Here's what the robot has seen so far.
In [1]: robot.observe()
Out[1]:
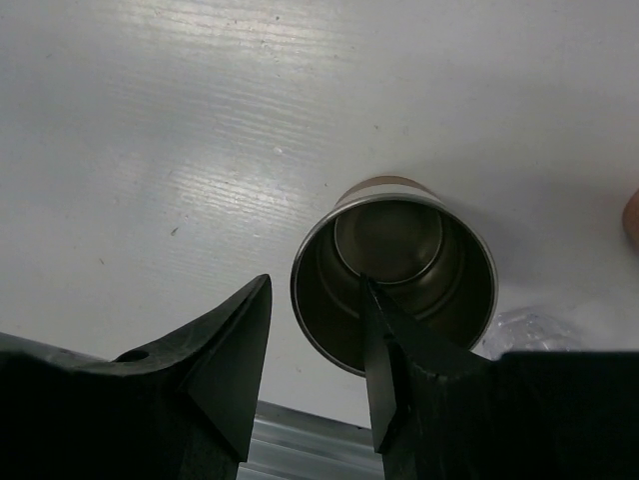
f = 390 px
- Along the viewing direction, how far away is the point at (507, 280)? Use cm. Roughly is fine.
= 22
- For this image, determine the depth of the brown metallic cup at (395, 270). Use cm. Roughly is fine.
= 22
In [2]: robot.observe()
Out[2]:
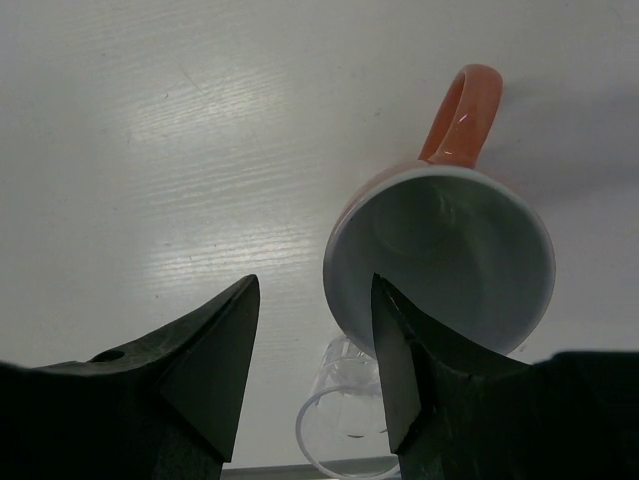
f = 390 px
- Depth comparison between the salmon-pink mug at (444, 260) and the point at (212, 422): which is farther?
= salmon-pink mug at (444, 260)
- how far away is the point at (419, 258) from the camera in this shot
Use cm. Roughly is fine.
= 23
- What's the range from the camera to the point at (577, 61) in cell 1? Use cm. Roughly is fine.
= 19
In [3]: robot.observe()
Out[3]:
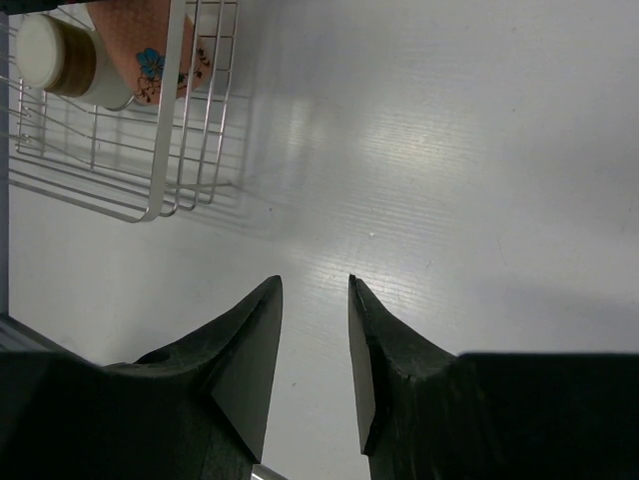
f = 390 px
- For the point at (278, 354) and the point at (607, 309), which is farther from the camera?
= point at (278, 354)
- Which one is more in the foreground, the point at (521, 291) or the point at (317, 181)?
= point at (521, 291)
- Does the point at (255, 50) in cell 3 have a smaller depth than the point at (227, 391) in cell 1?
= no
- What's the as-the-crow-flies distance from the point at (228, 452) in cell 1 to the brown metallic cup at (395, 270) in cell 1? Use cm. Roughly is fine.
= 15
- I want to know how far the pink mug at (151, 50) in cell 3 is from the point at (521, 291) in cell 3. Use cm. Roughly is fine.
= 35
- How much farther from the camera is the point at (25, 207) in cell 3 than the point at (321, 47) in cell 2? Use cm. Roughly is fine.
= 38
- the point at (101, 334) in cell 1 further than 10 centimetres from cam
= yes
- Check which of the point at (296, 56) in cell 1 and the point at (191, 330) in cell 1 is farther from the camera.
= point at (296, 56) in cell 1
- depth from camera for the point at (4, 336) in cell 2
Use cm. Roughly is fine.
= 31
